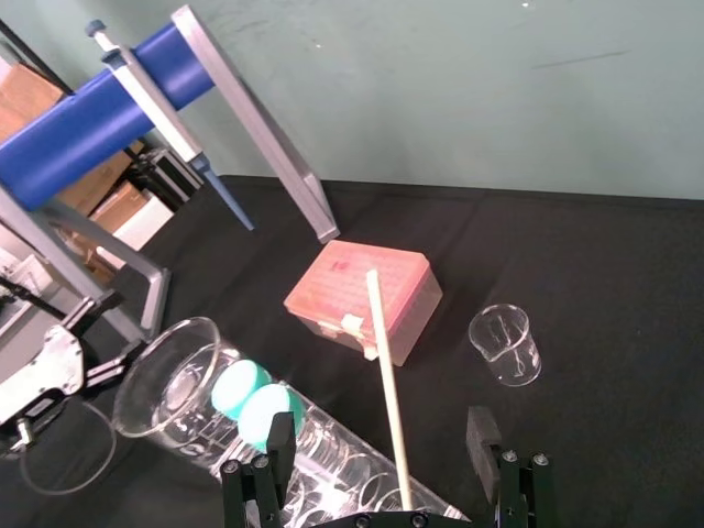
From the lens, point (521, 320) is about 282 millimetres away.
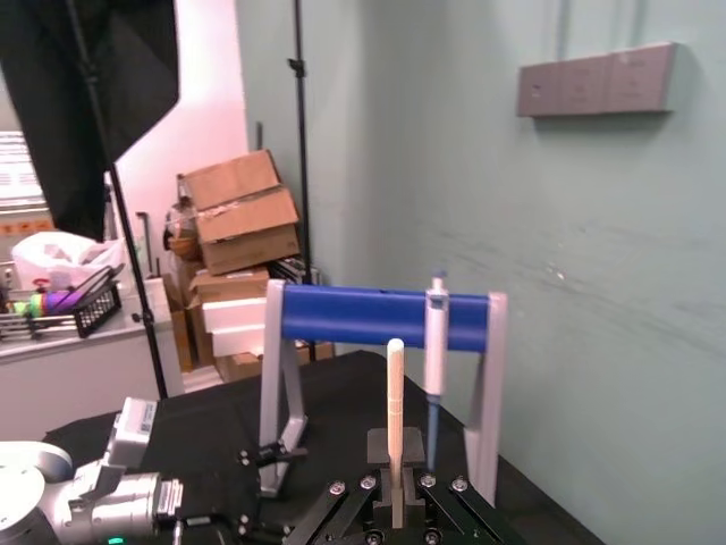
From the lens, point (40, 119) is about 940 millimetres away.
